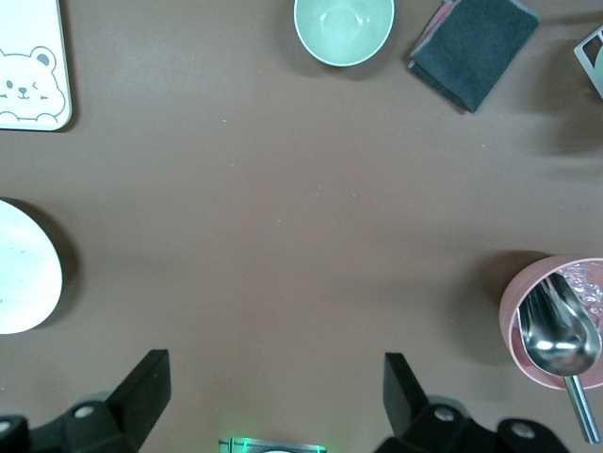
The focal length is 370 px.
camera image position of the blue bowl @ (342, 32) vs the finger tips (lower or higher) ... Higher.
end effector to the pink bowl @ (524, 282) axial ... 0.319 m.
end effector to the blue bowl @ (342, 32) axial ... 0.340 m.
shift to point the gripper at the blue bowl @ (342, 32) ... Right by 0.064 m; up by 0.276 m.
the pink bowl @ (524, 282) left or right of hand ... Right.
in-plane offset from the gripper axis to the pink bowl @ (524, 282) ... Right by 0.312 m; down by 0.052 m.
